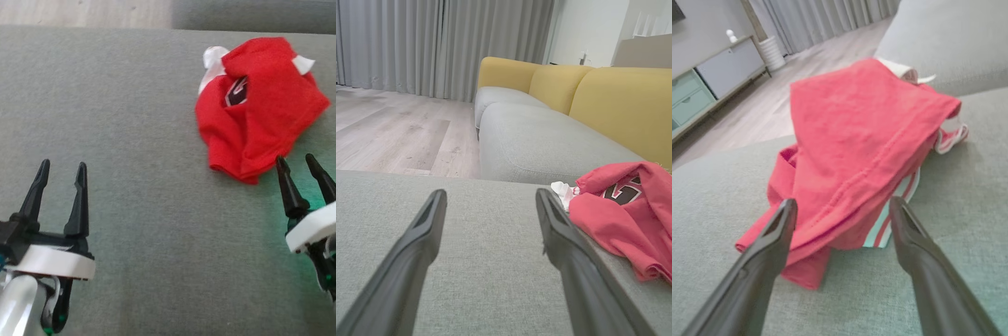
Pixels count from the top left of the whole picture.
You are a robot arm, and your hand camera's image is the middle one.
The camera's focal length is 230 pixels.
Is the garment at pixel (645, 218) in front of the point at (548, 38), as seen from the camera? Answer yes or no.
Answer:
yes
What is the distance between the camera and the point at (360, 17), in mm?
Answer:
2868
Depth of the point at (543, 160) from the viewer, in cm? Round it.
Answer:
65
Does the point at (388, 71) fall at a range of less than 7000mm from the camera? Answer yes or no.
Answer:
yes
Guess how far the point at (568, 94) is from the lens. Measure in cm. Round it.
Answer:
167
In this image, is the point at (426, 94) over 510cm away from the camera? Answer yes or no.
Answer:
no
